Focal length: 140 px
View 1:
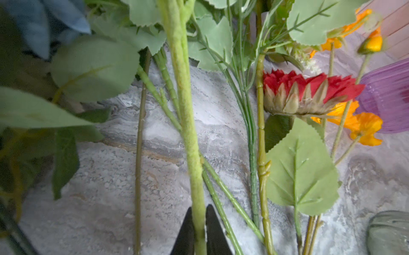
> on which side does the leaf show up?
right
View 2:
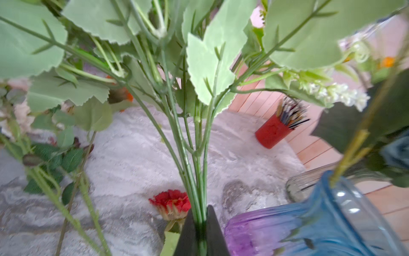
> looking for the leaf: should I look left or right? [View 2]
right
